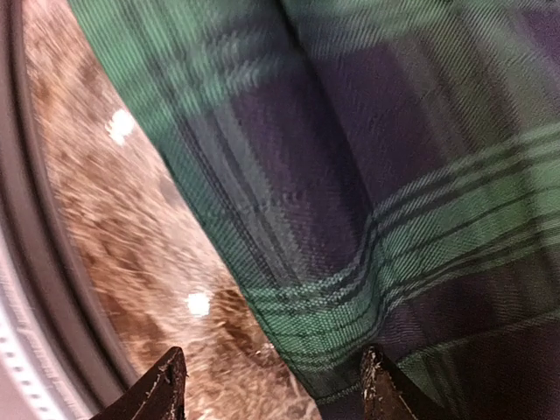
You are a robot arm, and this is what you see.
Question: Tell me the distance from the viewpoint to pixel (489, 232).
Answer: 7.9 centimeters

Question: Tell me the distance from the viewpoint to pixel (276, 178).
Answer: 7.0 centimeters

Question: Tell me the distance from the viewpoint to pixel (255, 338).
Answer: 10.5 centimeters

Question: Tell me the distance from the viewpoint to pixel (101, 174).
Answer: 10.5 centimeters

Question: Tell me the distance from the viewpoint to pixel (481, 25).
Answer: 6.7 centimeters

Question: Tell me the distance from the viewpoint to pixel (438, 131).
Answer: 7.9 centimeters

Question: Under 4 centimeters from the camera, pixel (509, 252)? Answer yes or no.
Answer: No

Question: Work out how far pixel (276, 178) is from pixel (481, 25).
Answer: 8.4 centimeters

